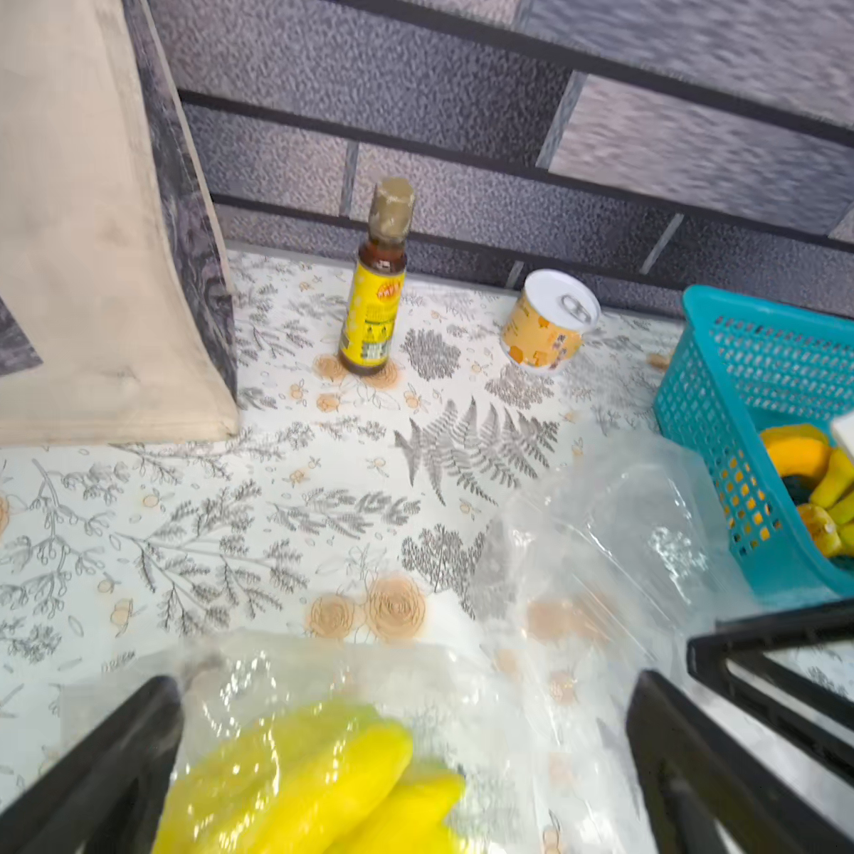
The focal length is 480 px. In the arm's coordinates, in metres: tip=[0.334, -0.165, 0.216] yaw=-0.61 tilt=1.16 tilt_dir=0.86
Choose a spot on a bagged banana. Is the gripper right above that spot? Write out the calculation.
Bagged banana: pixel (298, 770)
Going straight down, the gripper lands at: (322, 769)
Offset right in the picture ≈ -0.009 m
Offset up in the picture ≈ 0.000 m
Picture right, in the arm's axes = (cos(yaw), sin(yaw)) = (cos(-0.61), sin(-0.61)) = (0.820, -0.573)
Picture up, in the arm's axes = (-sin(yaw), cos(yaw)) = (0.573, 0.820)
Move = offset right × picture right + offset up × picture up = -0.009 × (0.820, -0.573) + 0.000 × (0.573, 0.820) = (-0.007, 0.005) m
Goal = tip + move = (0.334, -0.165) + (-0.007, 0.005) = (0.327, -0.160) m
Distance to move = √((-0.007)² + 0.005²) = 0.009 m
Lined up (within 0.02 m)? 0.009 < 0.02, so yes
